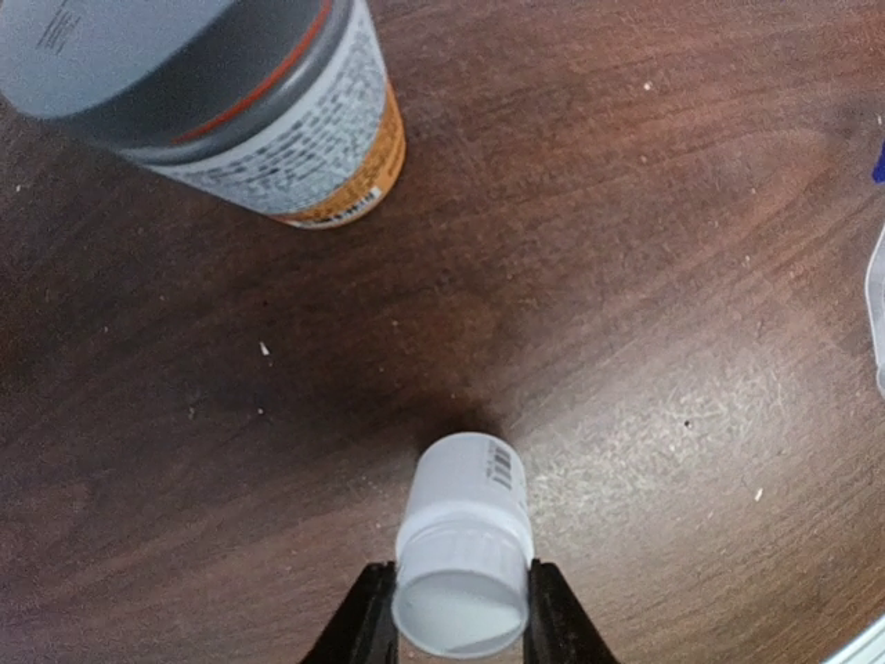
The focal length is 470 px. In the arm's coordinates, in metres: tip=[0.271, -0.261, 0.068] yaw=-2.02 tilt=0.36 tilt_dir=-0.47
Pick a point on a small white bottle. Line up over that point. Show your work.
Small white bottle: pixel (465, 547)
Going straight down, the gripper lands at: (460, 587)
Gap right in the picture ≈ 0.002 m
Gap up in the picture ≈ 0.015 m
Picture right, in the arm's axes = (cos(yaw), sin(yaw)) = (cos(-2.02), sin(-2.02)) = (-0.434, -0.901)
Picture up, in the arm's axes = (-sin(yaw), cos(yaw)) = (0.901, -0.434)
Move = gap right × picture right + gap up × picture up = 0.002 × (-0.434, -0.901) + 0.015 × (0.901, -0.434) = (0.013, -0.008) m
Goal = tip + move = (0.271, -0.261) + (0.013, -0.008) = (0.284, -0.269) m
Distance to move = √(0.013² + (-0.008)²) = 0.015 m
Lined up to begin with (within 0.02 m)? 0.015 < 0.02, so yes
